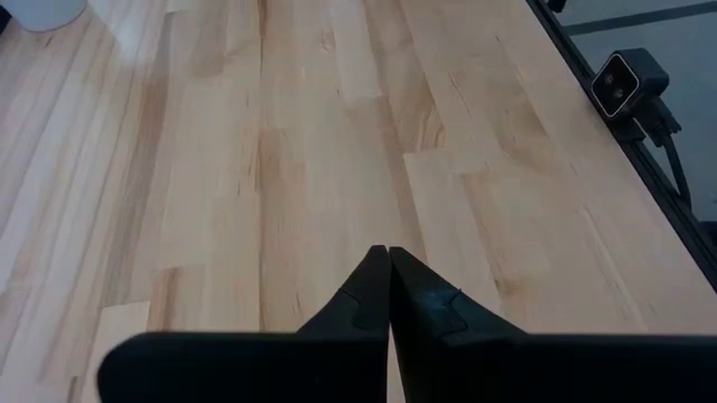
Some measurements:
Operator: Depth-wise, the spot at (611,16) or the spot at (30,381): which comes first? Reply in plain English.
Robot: The spot at (30,381), it seems.
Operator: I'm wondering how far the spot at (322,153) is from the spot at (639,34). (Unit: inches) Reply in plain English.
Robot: I get 74.6 inches.
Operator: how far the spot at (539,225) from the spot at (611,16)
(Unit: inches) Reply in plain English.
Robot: Somewhere around 75.0 inches.
